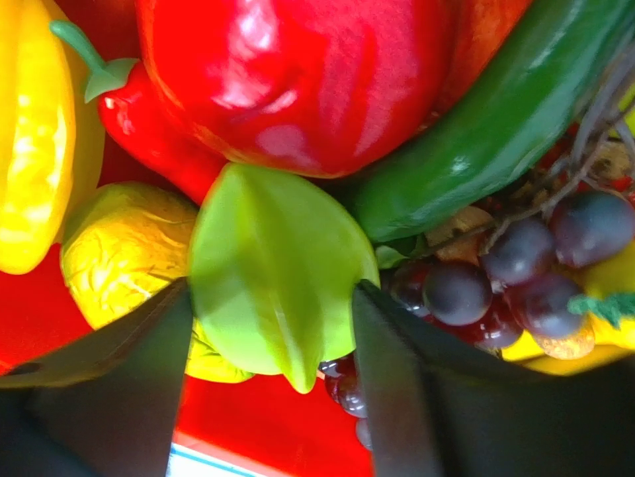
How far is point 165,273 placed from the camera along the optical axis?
0.144 metres

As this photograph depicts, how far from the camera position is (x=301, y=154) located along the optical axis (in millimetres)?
102

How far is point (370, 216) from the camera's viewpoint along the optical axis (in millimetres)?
126

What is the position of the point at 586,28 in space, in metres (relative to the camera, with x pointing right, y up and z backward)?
(0.052, 0.041, -0.089)

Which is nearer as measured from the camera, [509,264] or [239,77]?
[239,77]

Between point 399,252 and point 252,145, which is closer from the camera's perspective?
point 252,145

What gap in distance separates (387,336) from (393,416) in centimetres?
1.7

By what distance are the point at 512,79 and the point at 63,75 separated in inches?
4.58

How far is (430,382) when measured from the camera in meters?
0.072

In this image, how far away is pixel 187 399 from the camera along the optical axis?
0.636 feet

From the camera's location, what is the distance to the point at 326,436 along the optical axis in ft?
0.790

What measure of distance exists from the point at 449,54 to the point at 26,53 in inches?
4.34

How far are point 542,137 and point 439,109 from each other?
24mm

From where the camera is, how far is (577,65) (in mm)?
92

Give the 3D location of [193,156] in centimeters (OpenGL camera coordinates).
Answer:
(-4.0, 2.6, -13.3)

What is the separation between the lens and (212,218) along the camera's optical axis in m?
0.119

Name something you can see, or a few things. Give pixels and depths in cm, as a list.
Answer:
- red pepper (290,80): 8.9 cm
- green fruit (280,269): 12.1 cm

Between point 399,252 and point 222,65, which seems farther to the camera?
point 399,252
